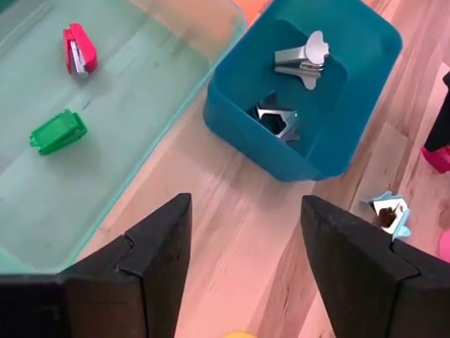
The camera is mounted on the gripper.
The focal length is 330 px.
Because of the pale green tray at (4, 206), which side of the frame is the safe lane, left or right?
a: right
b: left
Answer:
a
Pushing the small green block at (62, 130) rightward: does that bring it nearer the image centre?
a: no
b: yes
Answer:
b
